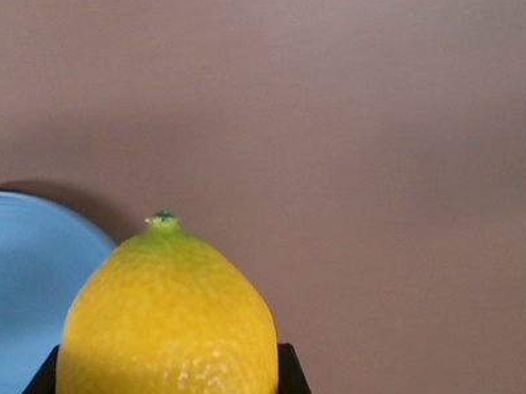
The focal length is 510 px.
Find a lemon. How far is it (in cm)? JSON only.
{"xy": [168, 366], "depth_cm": 11.2}
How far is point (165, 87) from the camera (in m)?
0.34
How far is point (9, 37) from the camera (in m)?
0.34
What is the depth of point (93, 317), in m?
0.12
